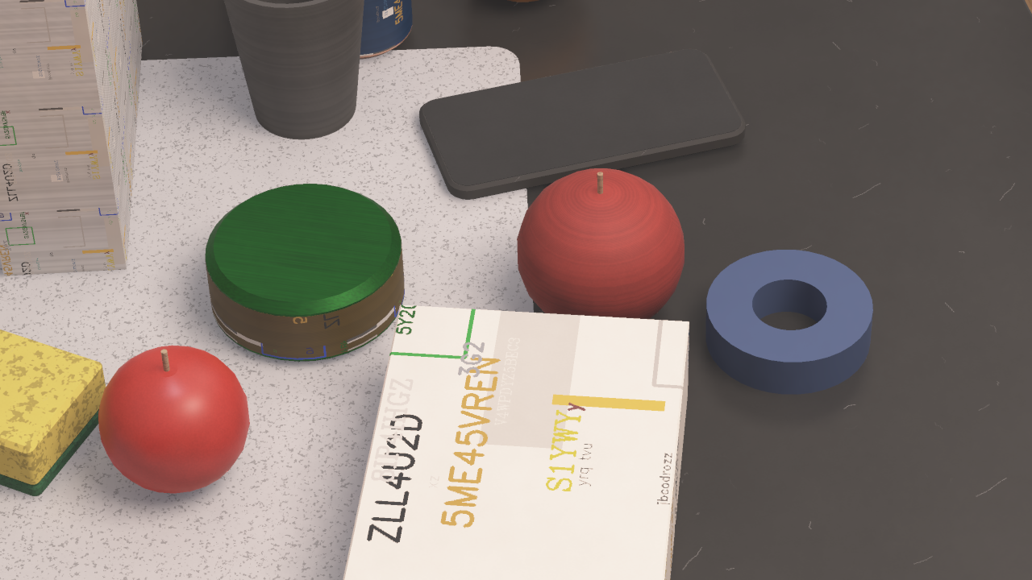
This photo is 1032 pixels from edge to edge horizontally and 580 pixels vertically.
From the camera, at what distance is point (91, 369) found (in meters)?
1.179

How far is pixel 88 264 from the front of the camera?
4.142 feet

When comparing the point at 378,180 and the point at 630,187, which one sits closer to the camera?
the point at 630,187

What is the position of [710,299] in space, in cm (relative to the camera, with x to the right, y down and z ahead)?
(8.3, 0.4, 121.7)

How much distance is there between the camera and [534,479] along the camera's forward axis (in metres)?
1.104

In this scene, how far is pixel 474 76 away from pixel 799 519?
0.321 metres

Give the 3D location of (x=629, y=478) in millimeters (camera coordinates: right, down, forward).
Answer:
(44, 73, 1104)

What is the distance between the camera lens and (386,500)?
3.603ft

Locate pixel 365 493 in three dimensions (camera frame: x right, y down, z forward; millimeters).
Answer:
(-58, 79, 1101)

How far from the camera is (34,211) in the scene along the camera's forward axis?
1.240m

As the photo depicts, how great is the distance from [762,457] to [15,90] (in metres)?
0.348

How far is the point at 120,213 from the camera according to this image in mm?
1254

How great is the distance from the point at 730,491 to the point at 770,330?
8.0 centimetres

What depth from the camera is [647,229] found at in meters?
1.191

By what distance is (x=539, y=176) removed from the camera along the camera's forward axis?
1.297 m

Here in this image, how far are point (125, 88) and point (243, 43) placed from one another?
5.8 centimetres

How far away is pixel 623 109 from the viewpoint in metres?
1.328

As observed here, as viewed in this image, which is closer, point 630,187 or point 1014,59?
point 630,187

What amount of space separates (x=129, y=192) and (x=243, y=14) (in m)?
0.097

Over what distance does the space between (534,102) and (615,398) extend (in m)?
0.239

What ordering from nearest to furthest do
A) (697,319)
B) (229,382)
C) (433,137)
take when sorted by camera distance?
1. (229,382)
2. (697,319)
3. (433,137)

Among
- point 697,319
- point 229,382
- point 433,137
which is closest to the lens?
point 229,382

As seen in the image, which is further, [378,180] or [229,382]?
[378,180]
